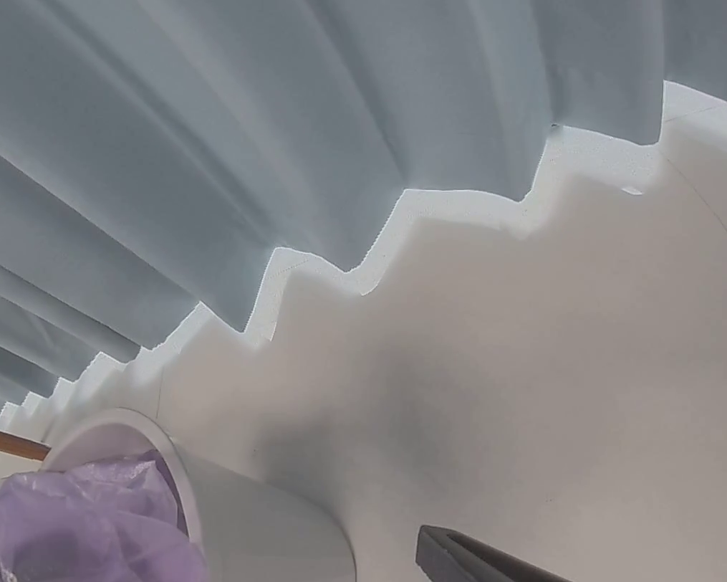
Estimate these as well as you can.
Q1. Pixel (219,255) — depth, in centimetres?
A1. 43.8

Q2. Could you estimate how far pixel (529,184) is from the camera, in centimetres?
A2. 40.2

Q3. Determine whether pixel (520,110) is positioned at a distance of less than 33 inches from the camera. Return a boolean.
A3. True

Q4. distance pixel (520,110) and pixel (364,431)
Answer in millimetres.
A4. 343

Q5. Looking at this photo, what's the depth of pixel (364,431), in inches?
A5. 14.6

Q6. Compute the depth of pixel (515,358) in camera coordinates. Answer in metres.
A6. 0.354

